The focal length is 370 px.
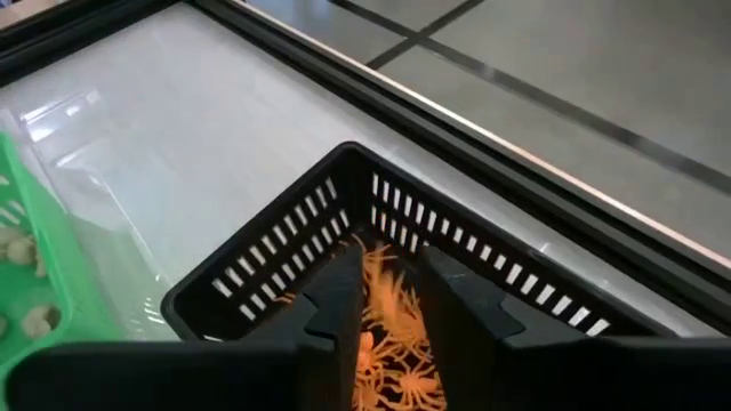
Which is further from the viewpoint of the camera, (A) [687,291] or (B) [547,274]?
(A) [687,291]

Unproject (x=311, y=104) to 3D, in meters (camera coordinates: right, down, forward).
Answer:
(-0.040, -0.078, 0.291)

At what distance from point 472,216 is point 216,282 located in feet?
0.381

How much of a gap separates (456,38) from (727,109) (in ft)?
2.294

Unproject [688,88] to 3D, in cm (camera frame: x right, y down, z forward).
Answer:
(81.9, -29.3, 92.8)

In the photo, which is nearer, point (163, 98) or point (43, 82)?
point (163, 98)

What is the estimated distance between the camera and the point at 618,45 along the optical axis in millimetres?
1047

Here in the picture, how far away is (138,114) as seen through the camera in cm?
30.4

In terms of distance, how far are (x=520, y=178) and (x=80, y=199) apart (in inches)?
11.44

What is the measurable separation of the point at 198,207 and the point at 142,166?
6.6 centimetres

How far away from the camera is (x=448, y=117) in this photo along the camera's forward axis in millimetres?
256

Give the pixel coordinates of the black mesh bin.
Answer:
(286, 247)

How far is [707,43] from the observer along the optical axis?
40.11 inches

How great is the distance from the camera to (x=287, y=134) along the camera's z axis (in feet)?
0.901

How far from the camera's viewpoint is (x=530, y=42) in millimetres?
1096

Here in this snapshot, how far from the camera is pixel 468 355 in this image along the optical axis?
72 millimetres

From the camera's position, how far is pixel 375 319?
182 mm

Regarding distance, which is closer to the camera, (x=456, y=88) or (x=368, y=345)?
(x=368, y=345)
